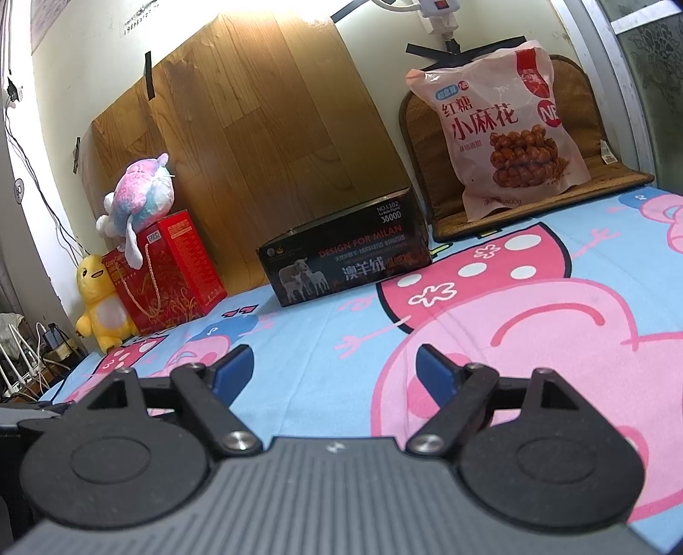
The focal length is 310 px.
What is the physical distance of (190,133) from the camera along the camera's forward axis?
0.521 meters

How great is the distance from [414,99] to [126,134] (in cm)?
58.6

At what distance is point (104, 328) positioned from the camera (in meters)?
0.537

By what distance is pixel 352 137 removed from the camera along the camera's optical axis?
46.5cm

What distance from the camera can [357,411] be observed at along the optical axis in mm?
170

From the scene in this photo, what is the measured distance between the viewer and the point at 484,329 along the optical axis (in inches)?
7.30

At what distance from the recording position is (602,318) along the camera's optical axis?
133 mm

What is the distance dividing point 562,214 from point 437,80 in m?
0.235

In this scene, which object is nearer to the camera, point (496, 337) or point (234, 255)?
point (496, 337)

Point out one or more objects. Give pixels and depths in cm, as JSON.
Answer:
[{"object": "woven mat", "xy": [593, 171], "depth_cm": 34.4}]

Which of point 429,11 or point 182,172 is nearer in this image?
point 429,11

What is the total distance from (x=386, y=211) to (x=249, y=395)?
22.1cm

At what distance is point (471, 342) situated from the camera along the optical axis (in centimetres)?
18.0

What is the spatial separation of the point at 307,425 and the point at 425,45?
0.530m

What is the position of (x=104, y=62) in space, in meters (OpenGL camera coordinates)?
(-0.553, 0.509, -0.489)

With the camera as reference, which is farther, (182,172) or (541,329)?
(182,172)

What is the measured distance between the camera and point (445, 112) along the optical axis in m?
0.362

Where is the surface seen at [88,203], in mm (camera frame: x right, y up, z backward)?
(-645, 183, -643)
